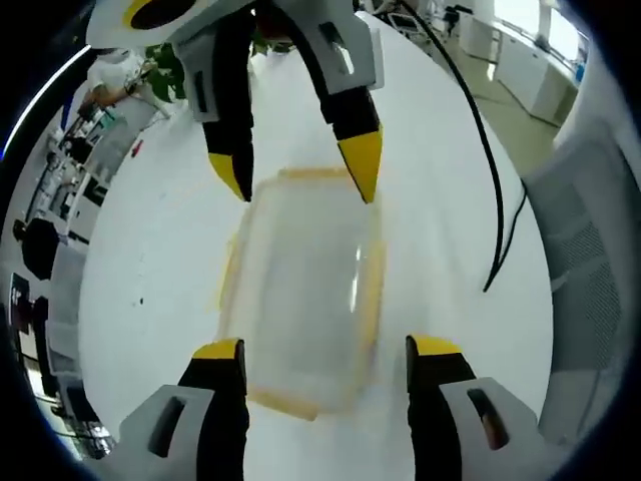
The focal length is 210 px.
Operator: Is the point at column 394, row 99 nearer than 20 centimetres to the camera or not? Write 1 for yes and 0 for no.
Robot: 0
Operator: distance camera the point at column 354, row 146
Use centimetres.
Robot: approx. 10.2 centimetres
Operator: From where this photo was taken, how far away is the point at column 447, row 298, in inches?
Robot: approx. 6.8 inches
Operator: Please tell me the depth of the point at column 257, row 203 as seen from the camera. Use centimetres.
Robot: approx. 25.5 centimetres
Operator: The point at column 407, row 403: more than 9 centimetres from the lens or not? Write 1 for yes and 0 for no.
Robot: 1
